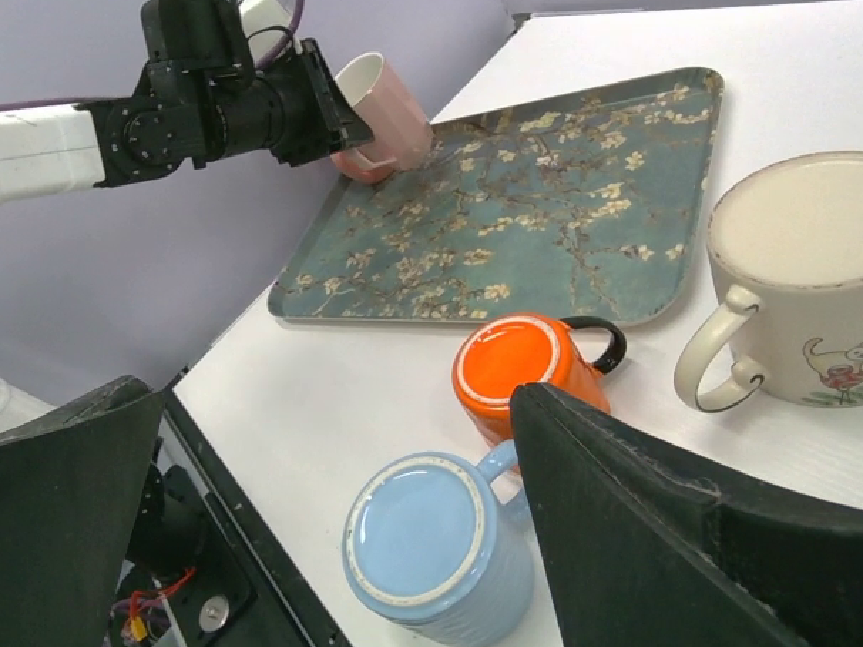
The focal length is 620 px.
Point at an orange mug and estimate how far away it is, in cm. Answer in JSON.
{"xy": [521, 349], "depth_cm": 40.1}
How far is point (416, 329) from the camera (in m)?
0.586
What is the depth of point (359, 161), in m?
0.693
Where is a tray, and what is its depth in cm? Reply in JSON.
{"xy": [537, 221], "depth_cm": 57.8}
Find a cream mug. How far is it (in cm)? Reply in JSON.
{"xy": [828, 227], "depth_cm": 31.0}
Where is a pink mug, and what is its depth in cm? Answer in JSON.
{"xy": [370, 84], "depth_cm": 65.1}
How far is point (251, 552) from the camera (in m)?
0.527
